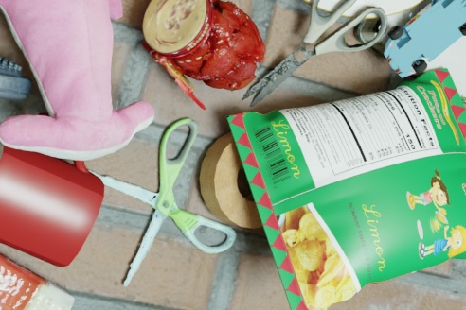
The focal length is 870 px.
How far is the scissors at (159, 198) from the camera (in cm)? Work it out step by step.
Edge pixels: (175, 120), (223, 252)
Actual size parallel to the image plane ≈ 13.6 cm
Size in the image = sqrt((223 - 175)^2 + (252 - 120)^2) = 140 px
Distance from the camera = focal length * actual size / size in the image = 870 * 13.6 / 140 = 84.5 cm
